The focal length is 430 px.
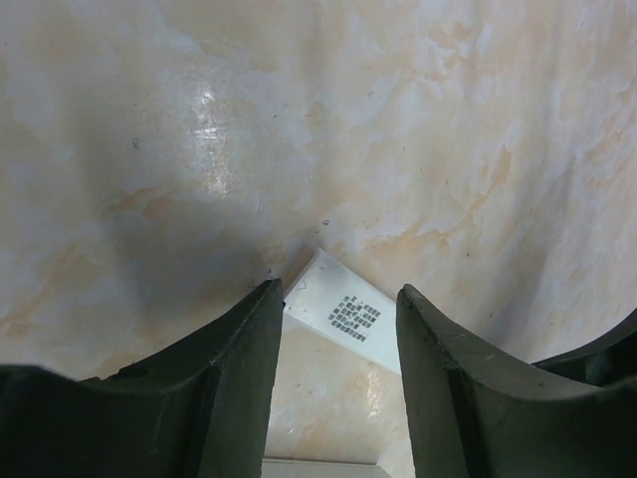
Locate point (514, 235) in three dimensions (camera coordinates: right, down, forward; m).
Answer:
(0.113, -0.002, 0.243)

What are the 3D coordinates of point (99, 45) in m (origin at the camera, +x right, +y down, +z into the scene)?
(-0.052, -0.046, 0.104)

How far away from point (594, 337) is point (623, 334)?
6.67 inches

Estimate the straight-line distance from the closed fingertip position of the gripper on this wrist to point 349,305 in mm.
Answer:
32

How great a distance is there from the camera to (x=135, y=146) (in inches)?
4.55

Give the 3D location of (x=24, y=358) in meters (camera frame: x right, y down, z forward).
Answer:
(-0.077, 0.031, 0.115)

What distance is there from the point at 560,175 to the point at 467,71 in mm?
117

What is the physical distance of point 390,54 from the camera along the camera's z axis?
6.10 inches

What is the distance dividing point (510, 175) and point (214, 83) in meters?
0.17

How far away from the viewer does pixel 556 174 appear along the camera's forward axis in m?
0.25

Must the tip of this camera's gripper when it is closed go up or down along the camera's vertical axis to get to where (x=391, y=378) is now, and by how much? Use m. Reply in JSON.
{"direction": "down", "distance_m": 0.051}

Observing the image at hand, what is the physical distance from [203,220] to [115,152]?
0.03m

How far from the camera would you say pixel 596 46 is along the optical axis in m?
0.24

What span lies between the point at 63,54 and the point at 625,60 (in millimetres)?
309

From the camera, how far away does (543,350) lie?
1.047 ft

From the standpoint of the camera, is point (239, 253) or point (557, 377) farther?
point (239, 253)

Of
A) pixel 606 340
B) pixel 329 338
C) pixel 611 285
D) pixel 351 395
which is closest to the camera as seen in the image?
pixel 329 338

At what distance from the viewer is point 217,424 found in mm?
73

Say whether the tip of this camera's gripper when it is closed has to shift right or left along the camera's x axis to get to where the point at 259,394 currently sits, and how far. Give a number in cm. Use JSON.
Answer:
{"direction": "left", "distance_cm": 2.1}

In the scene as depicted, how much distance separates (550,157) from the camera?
0.798ft

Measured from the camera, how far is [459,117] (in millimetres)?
186

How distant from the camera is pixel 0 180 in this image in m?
0.10

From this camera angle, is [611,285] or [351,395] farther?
[611,285]

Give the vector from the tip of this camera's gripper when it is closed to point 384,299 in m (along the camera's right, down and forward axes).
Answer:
(0.024, 0.007, 0.042)

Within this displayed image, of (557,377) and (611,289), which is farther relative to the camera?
(611,289)

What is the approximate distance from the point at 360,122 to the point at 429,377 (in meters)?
0.10

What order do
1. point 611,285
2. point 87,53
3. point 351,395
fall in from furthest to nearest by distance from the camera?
point 611,285
point 351,395
point 87,53
